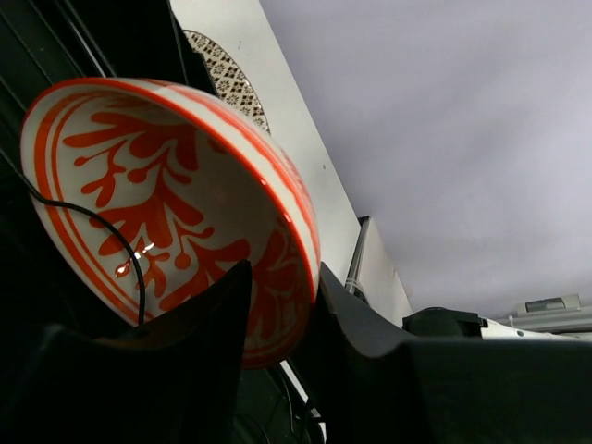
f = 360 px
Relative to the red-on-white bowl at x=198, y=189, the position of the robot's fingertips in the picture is lower.
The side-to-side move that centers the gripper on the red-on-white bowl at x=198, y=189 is 0.037 metres left.
